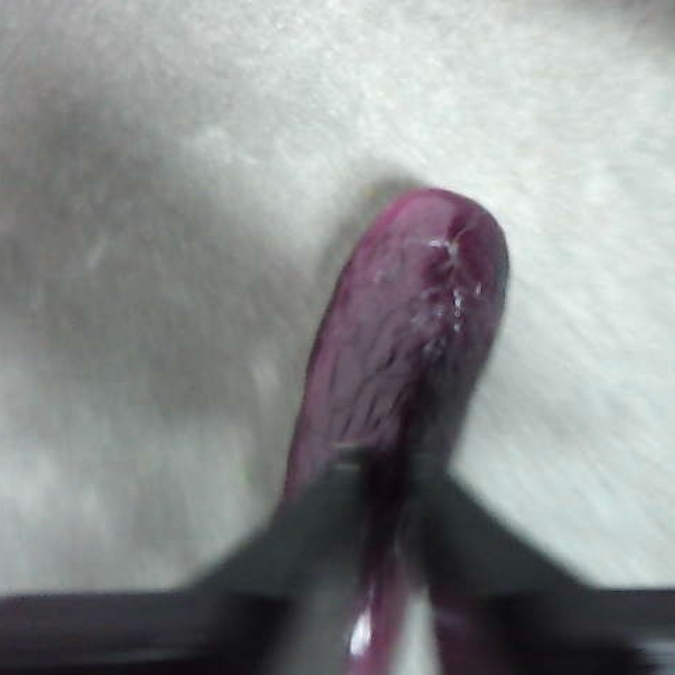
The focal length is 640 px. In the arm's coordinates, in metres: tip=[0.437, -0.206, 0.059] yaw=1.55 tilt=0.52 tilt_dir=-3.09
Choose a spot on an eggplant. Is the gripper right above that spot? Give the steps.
Eggplant: pixel (404, 352)
Spot straight below the gripper: (385, 467)
Error right in the image ~ 0.004 m
Error up in the image ~ 0.025 m
Image right, in the arm's axes = (cos(yaw), sin(yaw)) = (cos(1.55), sin(1.55)) = (0.021, 1.000)
Image up, in the arm's axes = (-sin(yaw), cos(yaw)) = (-1.000, 0.021)
Move = error right * image right + error up * image up = 0.004 * (0.021, 1.000) + 0.025 * (-1.000, 0.021) = (-0.025, 0.005) m
Target = tip + move = (0.437, -0.206) + (-0.025, 0.005) = (0.412, -0.201) m
Distance to move = sqrt((-0.025)**2 + 0.005**2) = 0.025 m
Lined up (within 0.02 m)? 0.025 >= 0.02, so no
